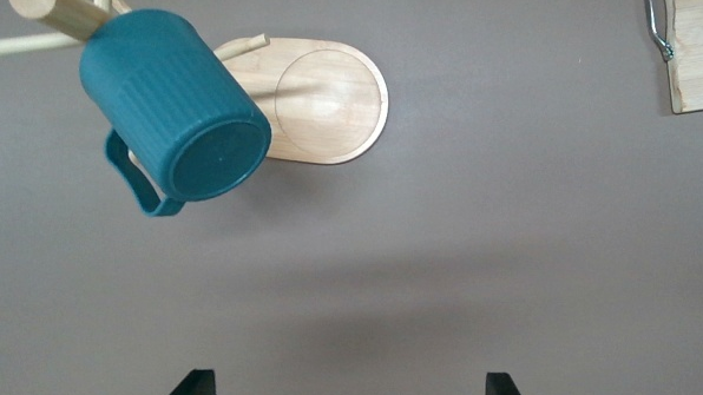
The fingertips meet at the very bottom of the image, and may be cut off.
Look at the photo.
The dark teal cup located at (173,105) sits 18.1 cm from the gripper's fingertips.
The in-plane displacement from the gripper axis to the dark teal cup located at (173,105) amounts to 10.4 cm left and 11.1 cm up.
